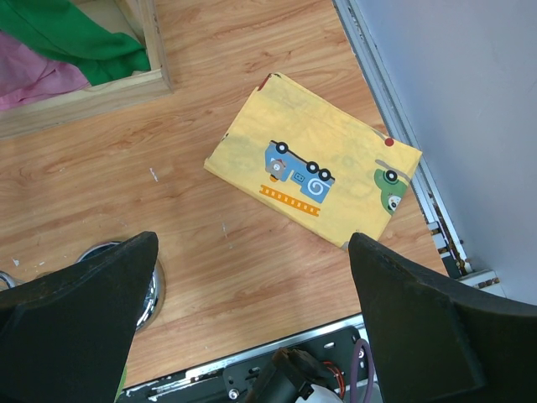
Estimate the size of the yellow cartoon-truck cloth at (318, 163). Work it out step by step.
Real size ≈ 28.2 cm
Edges: (237, 116), (395, 208)
Size in pixels = sqrt((395 - 237)^2 + (208 - 116)^2) = 183 px
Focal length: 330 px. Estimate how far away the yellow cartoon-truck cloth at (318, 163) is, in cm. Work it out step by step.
Distance from the camera = focal length * real size / size in pixels = 330 * 28.2 / 183 = 50.9 cm
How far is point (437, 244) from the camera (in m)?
0.497
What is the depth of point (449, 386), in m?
0.073
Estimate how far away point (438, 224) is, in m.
0.508
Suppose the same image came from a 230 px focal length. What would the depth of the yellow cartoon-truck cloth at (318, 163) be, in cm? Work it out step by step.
Distance from the camera = focal length * real size / size in pixels = 230 * 28.2 / 183 = 35.4 cm
